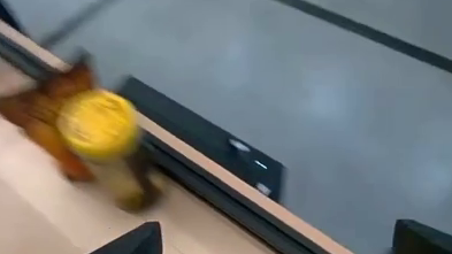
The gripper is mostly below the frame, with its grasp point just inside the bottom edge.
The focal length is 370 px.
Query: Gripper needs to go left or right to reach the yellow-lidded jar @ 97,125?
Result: left
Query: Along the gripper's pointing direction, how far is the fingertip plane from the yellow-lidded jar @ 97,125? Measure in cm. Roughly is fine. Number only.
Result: 15
